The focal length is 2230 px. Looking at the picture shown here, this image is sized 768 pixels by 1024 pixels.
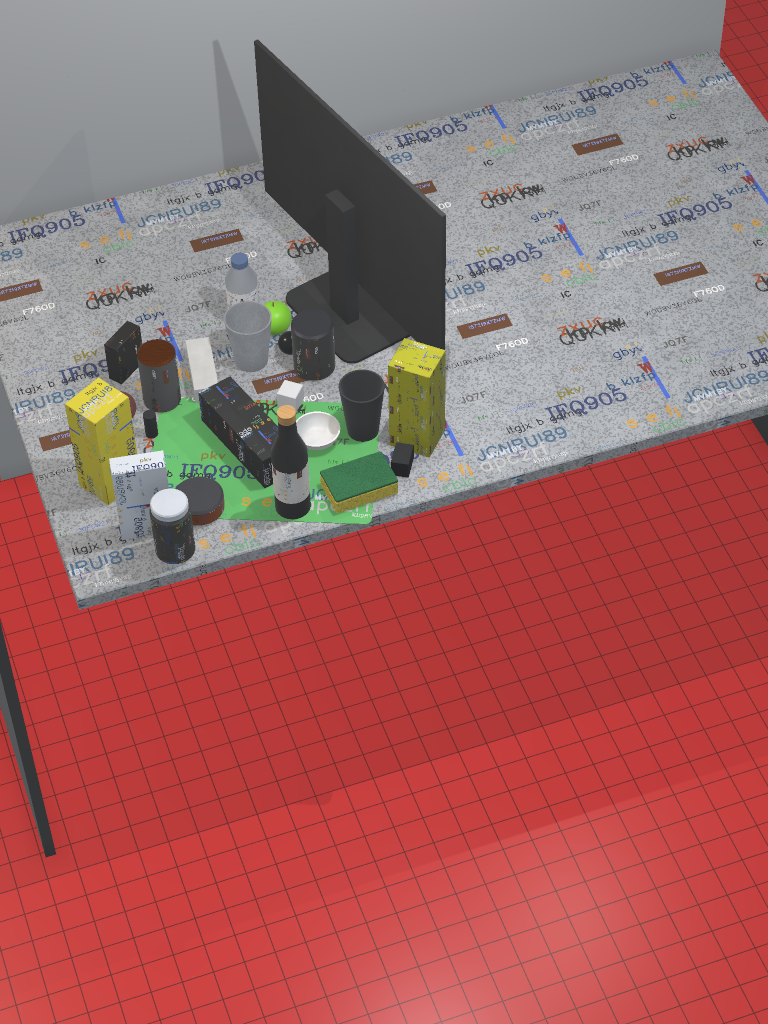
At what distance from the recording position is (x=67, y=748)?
14.017ft

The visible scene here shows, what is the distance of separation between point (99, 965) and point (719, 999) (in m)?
1.09

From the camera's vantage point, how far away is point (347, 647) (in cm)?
441.8

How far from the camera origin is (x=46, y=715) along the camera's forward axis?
14.183 ft

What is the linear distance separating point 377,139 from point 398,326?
526mm

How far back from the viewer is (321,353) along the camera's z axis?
3883mm

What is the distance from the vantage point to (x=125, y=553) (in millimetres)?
3688

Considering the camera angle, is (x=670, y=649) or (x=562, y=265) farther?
(x=670, y=649)

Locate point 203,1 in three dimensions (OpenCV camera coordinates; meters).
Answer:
(-0.323, -0.913, 3.996)

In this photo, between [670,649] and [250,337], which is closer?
[250,337]

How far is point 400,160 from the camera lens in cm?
431.2

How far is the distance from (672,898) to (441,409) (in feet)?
3.29

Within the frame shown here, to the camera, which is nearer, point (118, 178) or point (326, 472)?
point (326, 472)

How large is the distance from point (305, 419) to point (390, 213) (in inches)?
15.38

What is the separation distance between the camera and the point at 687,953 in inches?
156.19

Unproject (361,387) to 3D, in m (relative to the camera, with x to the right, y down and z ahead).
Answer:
(-0.038, -0.213, 3.821)

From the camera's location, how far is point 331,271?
12.996ft
